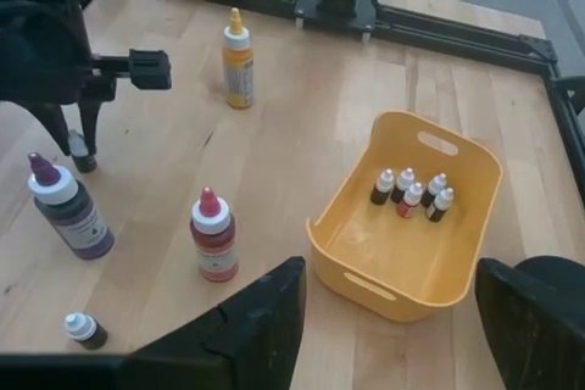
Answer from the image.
What's the along-axis gap between the gripper tips and the yellow bottle @ (238, 54)? Tell me briefly.
Answer: Approximately 38.1 cm.
Depth estimate for the larger purple bottle @ (62, 199), please. Answer in a sentence.
Answer: I'd say 29.2 cm.
How far must I translate sideways so my jaws align with the red bottle @ (211, 224)? Tell me briefly.
Answer: Close to 11.4 cm to the left.
In the left-right direction, how far is the larger purple bottle @ (62, 199) from the fingers? Answer in a sentence.
Answer: It's 22.5 cm to the left.
Depth of the yellow tray @ (393, 261) from the viewer? Tell me briefly.
Answer: Roughly 41.2 cm.
how much do i slide the jaws over and up or down so they're lined up on the yellow bottle @ (238, 54)
Answer in a sentence.
Answer: Adjust 13.6 cm to the left and 7.2 cm up.
